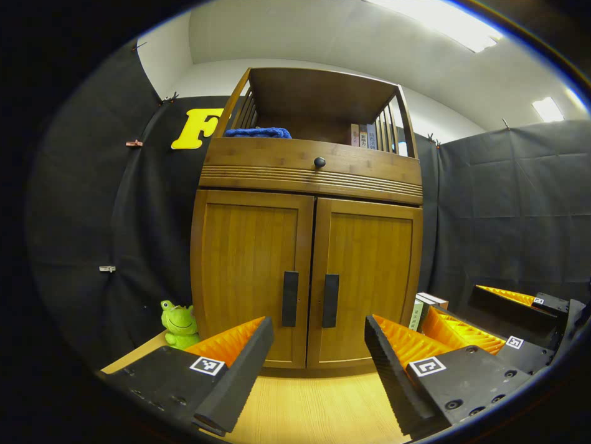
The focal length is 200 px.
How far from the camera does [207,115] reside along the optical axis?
90.4 cm

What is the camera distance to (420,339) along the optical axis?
0.254ft

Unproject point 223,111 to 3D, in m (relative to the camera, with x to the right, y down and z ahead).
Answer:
(-0.237, -0.387, 0.509)

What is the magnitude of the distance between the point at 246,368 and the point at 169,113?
138.3cm

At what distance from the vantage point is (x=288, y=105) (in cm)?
80.8

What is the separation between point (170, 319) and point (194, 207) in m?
0.418

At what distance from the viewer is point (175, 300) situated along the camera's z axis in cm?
81.0

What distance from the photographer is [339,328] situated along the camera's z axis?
434 mm

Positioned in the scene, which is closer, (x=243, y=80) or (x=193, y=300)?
(x=193, y=300)

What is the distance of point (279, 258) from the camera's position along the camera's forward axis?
43.5cm

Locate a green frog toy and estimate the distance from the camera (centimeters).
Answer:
[179,322], 47.8 centimeters

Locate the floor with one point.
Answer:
(321, 411)

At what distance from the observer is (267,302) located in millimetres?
427

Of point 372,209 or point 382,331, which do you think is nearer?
point 382,331

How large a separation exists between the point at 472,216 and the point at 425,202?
0.350 meters

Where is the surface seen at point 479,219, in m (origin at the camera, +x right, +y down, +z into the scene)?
(1.109, -0.020, 0.833)

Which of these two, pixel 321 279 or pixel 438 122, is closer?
pixel 321 279

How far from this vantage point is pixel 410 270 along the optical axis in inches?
17.38

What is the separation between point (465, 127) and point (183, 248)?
296.4 centimetres

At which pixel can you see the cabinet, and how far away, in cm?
[305, 247], 43.8 cm
